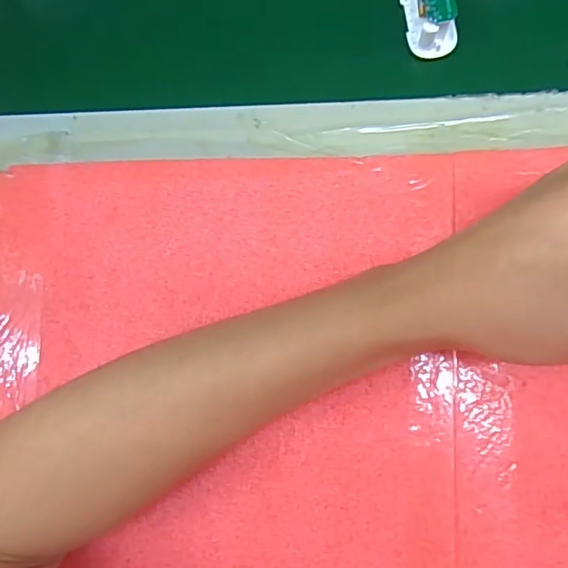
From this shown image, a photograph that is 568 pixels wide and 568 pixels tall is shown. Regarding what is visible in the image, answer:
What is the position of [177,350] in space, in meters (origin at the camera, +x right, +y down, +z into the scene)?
(-0.048, 0.030, 0.222)

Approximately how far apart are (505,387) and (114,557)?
22.8 cm

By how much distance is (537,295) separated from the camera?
0.195 m

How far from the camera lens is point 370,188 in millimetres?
284

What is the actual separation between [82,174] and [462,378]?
0.245 meters

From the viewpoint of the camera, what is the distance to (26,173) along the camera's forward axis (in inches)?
11.86

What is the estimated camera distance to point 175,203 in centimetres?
29.1

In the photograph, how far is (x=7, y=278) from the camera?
0.291 m

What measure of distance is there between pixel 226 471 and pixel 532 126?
255mm

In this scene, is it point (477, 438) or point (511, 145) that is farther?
point (511, 145)

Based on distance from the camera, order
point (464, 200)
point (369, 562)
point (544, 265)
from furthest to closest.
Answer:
point (464, 200)
point (369, 562)
point (544, 265)

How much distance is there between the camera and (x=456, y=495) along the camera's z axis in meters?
0.253

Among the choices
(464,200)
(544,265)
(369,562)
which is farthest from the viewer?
(464,200)

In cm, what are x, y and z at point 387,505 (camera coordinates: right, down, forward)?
(5.3, 11.5, 25.5)

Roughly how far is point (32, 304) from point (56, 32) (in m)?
0.700

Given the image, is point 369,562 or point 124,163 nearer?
point 369,562

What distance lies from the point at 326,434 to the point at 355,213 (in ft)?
0.400

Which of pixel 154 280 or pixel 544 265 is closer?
pixel 544 265

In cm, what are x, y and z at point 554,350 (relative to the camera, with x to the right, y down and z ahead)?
(10.4, 2.6, 19.6)

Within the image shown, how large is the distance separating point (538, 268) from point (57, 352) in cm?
24.7

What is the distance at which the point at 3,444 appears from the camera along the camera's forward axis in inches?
8.23

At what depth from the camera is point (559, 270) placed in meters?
0.192

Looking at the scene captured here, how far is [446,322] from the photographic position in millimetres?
207
